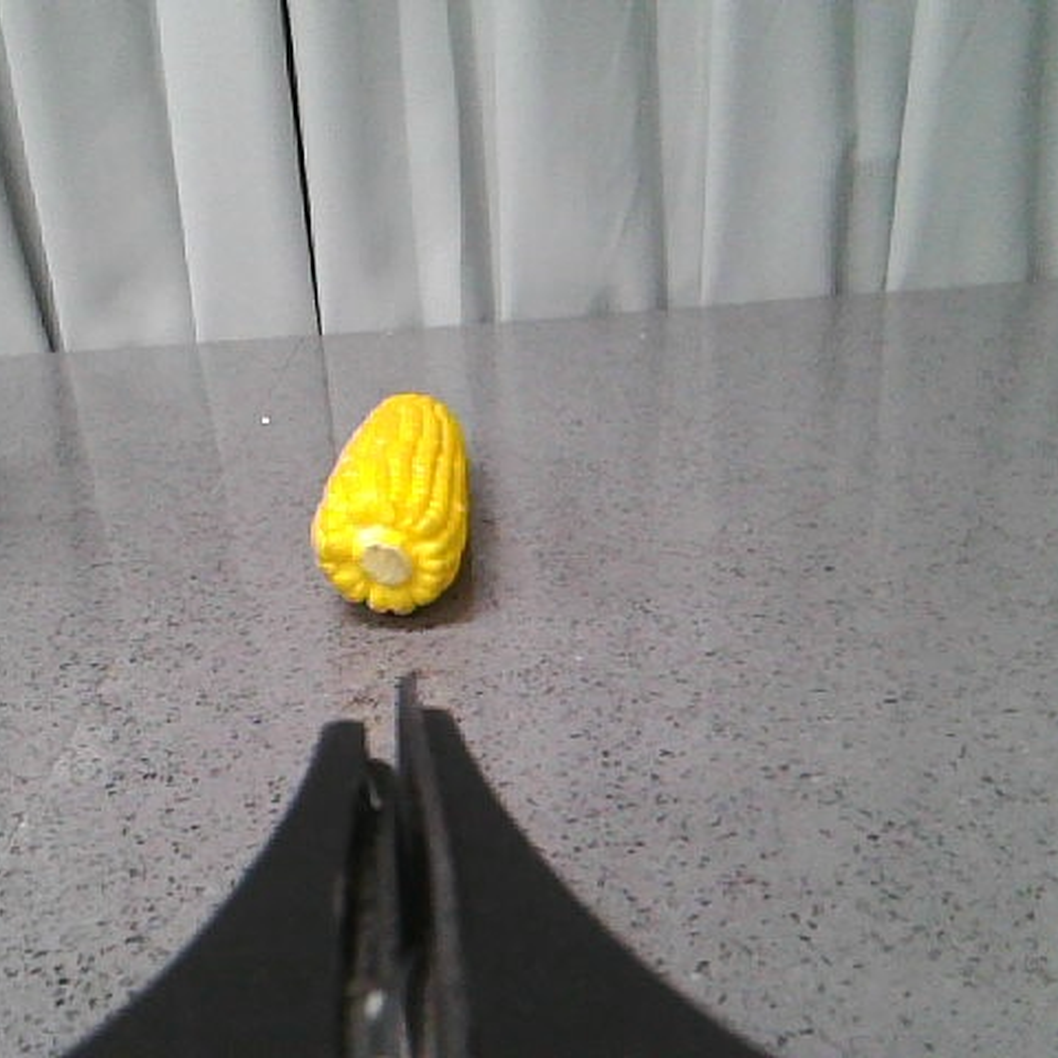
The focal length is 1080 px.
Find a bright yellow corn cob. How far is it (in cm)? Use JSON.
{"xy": [393, 512], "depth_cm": 34.6}
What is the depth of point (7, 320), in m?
0.792
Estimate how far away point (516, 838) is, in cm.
8.7
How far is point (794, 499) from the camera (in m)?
0.429
